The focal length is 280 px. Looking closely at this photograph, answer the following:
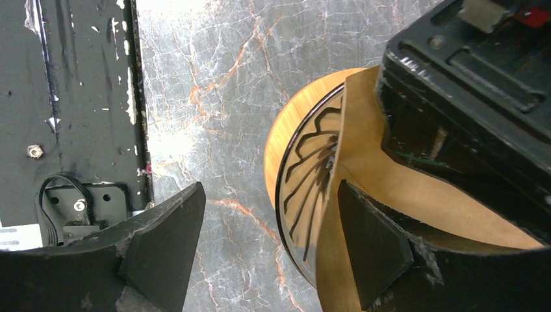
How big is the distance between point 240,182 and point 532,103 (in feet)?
0.736

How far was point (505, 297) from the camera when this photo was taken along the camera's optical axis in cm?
4.7

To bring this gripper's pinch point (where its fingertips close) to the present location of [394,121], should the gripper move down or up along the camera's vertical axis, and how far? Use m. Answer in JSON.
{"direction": "up", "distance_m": 0.031}

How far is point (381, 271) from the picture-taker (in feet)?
0.300

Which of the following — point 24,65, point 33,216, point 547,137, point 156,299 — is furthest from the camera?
point 33,216

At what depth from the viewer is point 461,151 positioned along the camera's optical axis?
3.69 inches

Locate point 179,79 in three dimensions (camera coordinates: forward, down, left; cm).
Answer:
(23.8, -6.6, 8.0)

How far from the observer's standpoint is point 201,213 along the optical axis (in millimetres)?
144

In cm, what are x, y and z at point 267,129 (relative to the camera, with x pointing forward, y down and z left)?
(25.8, -2.6, 0.6)

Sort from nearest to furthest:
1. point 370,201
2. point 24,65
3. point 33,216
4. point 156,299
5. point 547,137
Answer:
point 547,137 < point 156,299 < point 370,201 < point 24,65 < point 33,216

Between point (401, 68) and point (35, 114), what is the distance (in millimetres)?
268

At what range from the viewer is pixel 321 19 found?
248 millimetres

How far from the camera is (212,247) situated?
27.1 centimetres

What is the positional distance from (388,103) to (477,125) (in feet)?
0.124

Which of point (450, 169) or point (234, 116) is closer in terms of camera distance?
point (450, 169)

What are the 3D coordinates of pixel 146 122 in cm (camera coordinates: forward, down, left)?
(24.0, -2.9, 10.9)

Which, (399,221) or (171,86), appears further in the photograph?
(171,86)

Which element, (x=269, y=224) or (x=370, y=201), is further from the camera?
(x=269, y=224)

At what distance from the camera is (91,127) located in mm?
232

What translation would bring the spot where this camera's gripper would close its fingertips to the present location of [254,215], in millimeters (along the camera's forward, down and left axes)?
(122, 40, 18)

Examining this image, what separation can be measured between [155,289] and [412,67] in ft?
0.319

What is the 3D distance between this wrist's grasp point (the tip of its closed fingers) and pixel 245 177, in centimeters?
11.6

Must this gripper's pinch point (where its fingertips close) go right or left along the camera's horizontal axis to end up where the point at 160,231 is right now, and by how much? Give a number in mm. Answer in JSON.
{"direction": "left", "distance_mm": 36}

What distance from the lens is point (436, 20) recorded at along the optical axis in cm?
7.3

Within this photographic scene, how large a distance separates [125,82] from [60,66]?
48mm

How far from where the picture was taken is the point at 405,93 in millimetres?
75
